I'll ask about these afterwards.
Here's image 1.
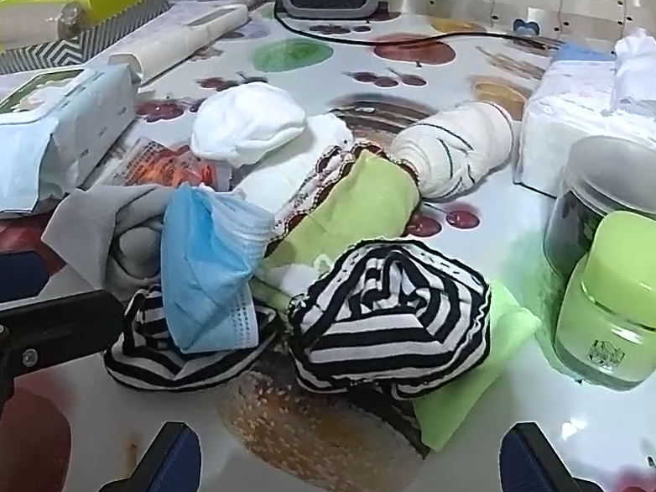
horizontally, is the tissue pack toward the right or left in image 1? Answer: Right
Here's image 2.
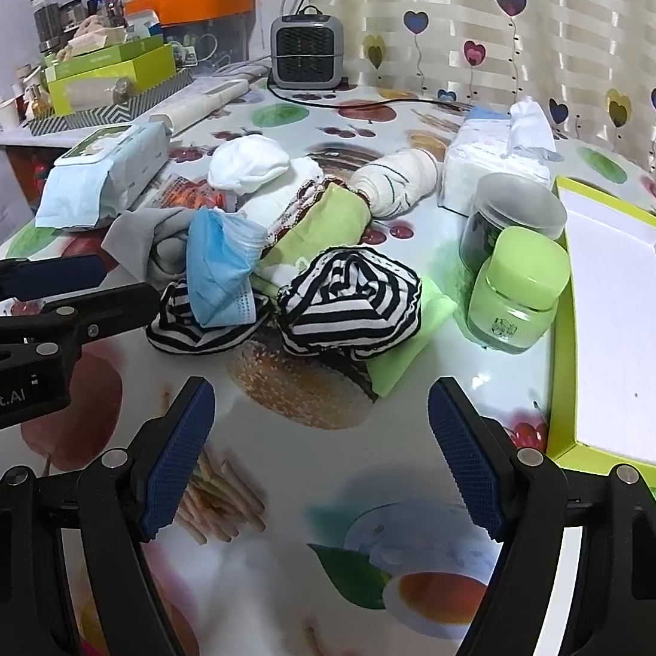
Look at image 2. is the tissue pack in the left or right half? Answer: Right
